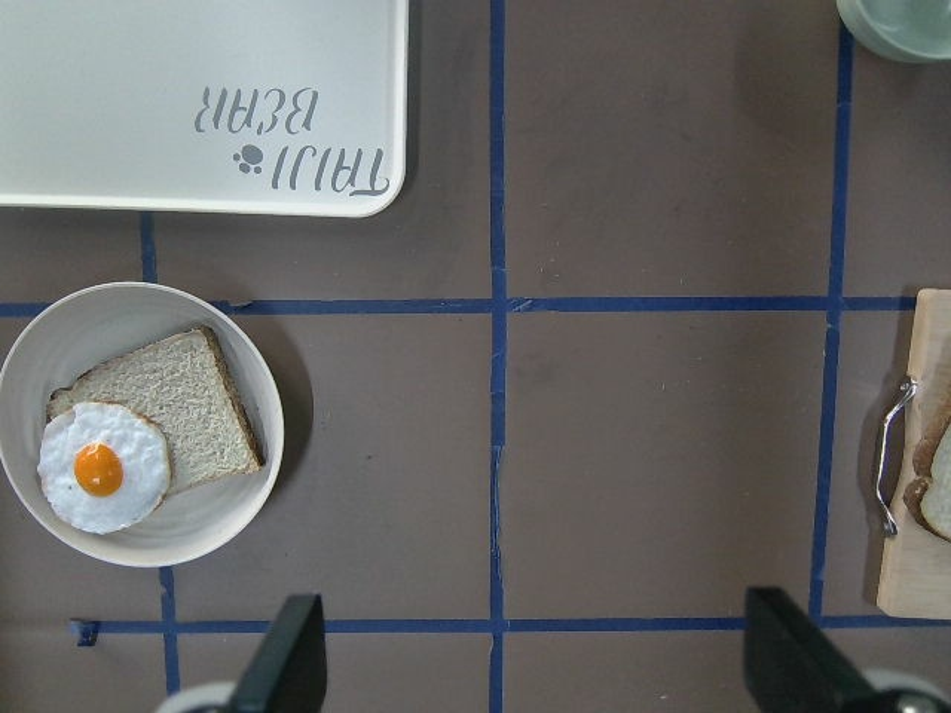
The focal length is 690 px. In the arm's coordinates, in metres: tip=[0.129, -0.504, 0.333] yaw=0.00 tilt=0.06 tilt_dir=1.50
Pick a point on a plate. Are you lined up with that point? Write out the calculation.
Plate: at (225, 520)
Going straight down, the gripper lands at: (495, 410)
Offset right in the picture: about -0.195 m
Offset up in the picture: about -0.074 m
Picture right, in the arm's axes = (cos(yaw), sin(yaw)) = (cos(0.00), sin(0.00)) = (1.000, 0.000)
Picture up, in the arm's axes = (-sin(yaw), cos(yaw)) = (0.000, 1.000)
Move = offset right * picture right + offset up * picture up = -0.195 * (1.000, 0.000) + (-0.074) * (0.000, 1.000) = (-0.195, -0.074) m
Goal = tip + move = (0.129, -0.504) + (-0.195, -0.074) = (-0.066, -0.578) m
Distance to move = sqrt((-0.195)^2 + (-0.074)^2) = 0.209 m
Lined up (within 0.02 m)? 0.209 >= 0.02, so no
